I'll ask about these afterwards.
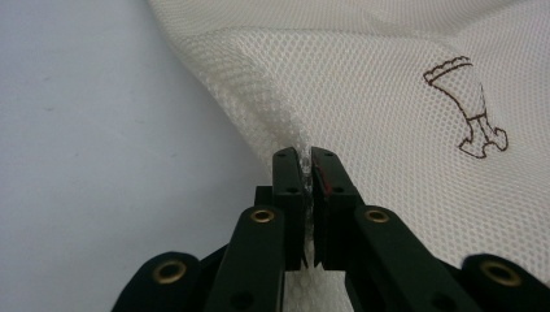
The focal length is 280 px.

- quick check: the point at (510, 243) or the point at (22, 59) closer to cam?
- The point at (510, 243).
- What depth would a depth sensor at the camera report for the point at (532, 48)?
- 234 millimeters.
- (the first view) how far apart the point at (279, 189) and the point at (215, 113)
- 116 millimeters.
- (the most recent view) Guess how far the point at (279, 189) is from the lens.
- 81 millimeters.
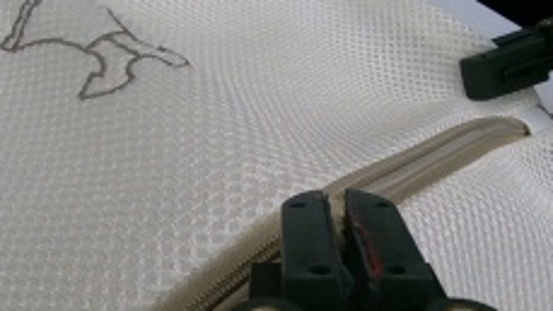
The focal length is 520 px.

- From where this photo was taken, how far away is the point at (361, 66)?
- 284 millimeters.
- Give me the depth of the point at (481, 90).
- 269 millimeters.
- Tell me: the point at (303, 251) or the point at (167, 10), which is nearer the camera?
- The point at (303, 251).
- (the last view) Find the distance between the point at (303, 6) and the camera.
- 307 millimeters.
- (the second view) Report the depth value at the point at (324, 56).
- 288 millimeters.
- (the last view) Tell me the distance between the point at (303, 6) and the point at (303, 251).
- 241 millimeters.
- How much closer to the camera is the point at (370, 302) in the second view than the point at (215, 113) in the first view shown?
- 104 millimeters.
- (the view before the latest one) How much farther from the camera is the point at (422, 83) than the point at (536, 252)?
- 48 millimeters.
